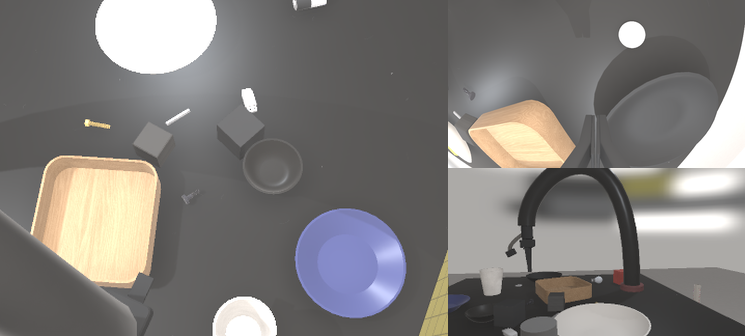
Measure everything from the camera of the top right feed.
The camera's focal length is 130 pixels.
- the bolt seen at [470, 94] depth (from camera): 140 mm
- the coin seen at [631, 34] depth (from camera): 113 mm
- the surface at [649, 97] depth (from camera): 140 mm
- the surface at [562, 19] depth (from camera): 110 mm
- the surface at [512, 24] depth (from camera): 110 mm
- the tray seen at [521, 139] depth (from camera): 186 mm
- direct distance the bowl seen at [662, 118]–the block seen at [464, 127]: 324 mm
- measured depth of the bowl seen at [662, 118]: 155 mm
